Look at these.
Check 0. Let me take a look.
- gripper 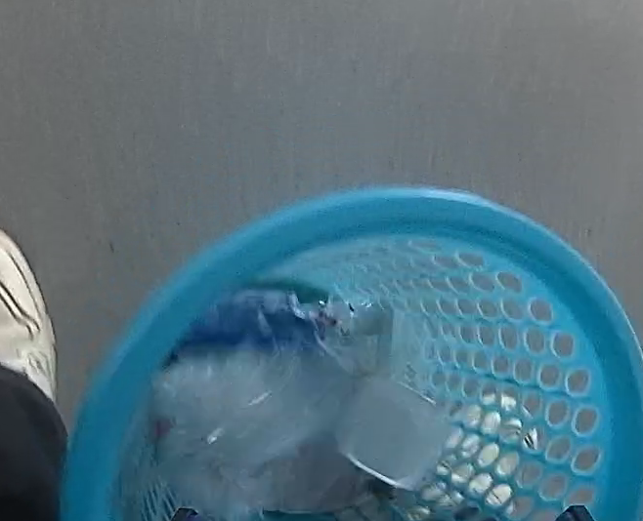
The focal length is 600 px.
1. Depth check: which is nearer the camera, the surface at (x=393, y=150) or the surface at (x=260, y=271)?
The surface at (x=260, y=271).
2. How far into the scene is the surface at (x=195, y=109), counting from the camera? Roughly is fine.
43 cm.
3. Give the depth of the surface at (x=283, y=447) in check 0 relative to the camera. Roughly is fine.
38 cm.
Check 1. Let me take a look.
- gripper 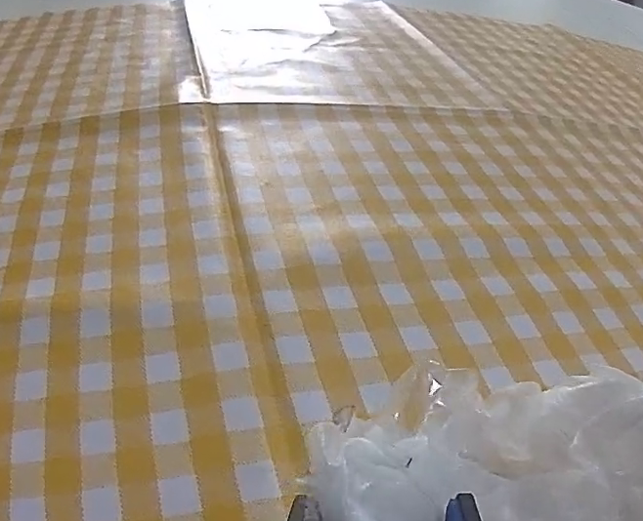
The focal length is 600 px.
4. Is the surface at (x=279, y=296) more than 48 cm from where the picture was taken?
No.
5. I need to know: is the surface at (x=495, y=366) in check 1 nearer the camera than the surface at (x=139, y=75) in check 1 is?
Yes.
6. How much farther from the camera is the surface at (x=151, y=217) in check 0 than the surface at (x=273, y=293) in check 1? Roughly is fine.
21 cm.
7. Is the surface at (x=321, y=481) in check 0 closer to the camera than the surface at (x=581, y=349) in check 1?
No.
